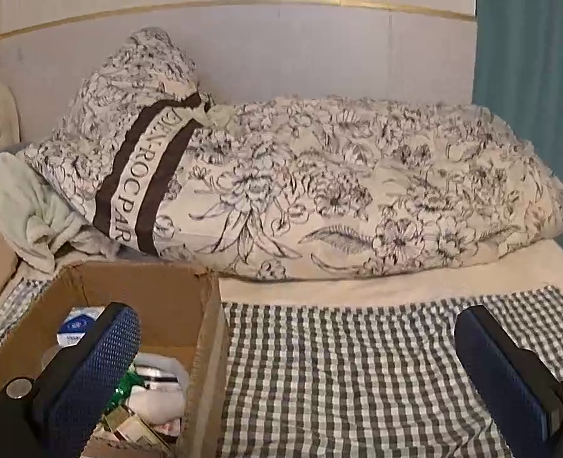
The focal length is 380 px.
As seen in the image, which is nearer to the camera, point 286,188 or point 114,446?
point 114,446

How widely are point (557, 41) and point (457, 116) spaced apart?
81.6cm

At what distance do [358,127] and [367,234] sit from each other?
31.9 cm

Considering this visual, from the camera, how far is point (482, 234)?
0.712 m

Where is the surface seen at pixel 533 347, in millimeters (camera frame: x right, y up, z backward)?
(392, -195, -492)

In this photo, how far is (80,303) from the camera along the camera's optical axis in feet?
1.645

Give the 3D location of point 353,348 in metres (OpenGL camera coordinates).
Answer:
(0.106, -0.180, -0.552)

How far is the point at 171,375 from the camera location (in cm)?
42.5

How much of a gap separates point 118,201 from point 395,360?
0.541 meters

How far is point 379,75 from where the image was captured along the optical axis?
126.0 centimetres

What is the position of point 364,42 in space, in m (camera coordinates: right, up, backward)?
(0.289, 0.650, -1.215)

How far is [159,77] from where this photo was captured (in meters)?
0.903

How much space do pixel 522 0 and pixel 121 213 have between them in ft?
5.045

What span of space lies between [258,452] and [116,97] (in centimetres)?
82.7

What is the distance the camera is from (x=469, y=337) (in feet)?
0.330

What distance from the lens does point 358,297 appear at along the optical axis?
669 mm

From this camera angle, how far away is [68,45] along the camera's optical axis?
4.268 ft

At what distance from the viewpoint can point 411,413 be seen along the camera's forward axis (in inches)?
17.10

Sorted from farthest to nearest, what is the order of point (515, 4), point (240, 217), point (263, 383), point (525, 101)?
point (525, 101)
point (515, 4)
point (240, 217)
point (263, 383)

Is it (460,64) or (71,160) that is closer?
(71,160)

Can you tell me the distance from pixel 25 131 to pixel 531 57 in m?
2.241

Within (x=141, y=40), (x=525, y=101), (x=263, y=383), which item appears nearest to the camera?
(x=263, y=383)
